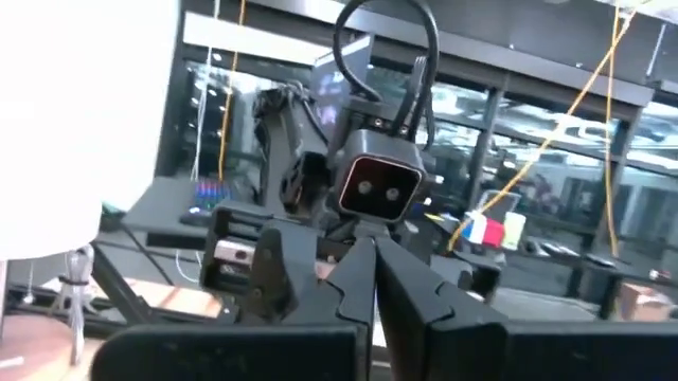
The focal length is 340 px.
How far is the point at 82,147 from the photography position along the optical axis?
1.121 feet

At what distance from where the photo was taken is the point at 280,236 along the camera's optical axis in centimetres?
17.9

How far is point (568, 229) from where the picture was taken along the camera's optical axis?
3.719 m

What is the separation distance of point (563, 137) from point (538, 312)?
182.4 centimetres

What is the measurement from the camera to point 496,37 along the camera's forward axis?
3175 mm

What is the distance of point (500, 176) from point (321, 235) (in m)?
3.792

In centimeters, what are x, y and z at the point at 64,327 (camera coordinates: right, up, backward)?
(-35.9, -17.5, -43.2)

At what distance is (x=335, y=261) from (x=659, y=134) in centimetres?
486.8

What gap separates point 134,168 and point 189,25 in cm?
140.8

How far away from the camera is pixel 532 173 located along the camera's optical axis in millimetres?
3641

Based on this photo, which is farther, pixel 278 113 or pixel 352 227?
pixel 278 113

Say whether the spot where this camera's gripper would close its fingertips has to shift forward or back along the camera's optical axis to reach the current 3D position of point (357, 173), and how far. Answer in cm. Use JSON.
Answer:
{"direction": "forward", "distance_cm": 9.7}

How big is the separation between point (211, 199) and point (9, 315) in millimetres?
624

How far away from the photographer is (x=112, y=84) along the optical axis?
119.12 inches

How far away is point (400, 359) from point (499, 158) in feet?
12.738

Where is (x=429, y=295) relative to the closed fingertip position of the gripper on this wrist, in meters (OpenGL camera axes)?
(0.006, -0.002, 0.042)

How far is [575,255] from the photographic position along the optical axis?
7.422ft

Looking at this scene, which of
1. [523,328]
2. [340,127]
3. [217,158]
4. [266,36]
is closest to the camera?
[523,328]

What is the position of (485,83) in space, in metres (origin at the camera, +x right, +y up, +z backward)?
(1.379, 1.063, -3.371)

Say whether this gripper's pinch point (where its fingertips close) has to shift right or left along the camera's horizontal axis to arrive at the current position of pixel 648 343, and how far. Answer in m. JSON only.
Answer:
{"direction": "right", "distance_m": 0.021}

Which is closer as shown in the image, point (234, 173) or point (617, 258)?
point (617, 258)

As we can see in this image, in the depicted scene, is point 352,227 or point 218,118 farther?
point 218,118

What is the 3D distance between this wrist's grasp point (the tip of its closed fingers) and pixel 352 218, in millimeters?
111

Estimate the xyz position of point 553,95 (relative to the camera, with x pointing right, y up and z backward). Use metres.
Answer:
(2.085, 0.955, -3.420)

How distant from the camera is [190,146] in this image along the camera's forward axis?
3.307 metres

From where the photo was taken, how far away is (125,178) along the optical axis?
3214 millimetres

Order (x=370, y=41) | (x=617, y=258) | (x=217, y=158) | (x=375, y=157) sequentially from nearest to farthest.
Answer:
1. (x=375, y=157)
2. (x=370, y=41)
3. (x=617, y=258)
4. (x=217, y=158)
